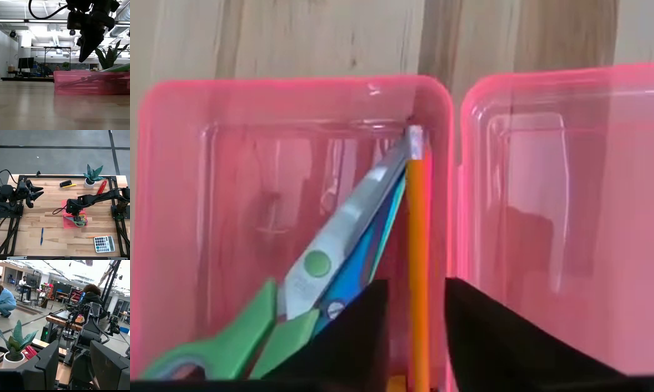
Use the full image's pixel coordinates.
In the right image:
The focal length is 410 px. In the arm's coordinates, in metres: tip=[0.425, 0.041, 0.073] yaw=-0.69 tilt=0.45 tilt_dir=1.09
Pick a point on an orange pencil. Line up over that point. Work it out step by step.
Orange pencil: at (419, 267)
Going straight down, the gripper lands at: (422, 283)
Error right in the image ≈ -0.001 m
Error up in the image ≈ 0.006 m
Image right, in the arm's axes = (cos(yaw), sin(yaw)) = (cos(-0.69), sin(-0.69)) = (0.771, -0.637)
Image up, in the arm's axes = (-sin(yaw), cos(yaw)) = (0.637, 0.771)
Move = error right · image right + error up · image up = -0.001 · (0.771, -0.637) + 0.006 · (0.637, 0.771) = (0.003, 0.005) m
New position = tip + move = (0.425, 0.041) + (0.003, 0.005) = (0.428, 0.046) m
Distance to move = √(0.003² + 0.005²) = 0.006 m
Lined up to begin with (within 0.02 m)? 0.006 < 0.02, so yes
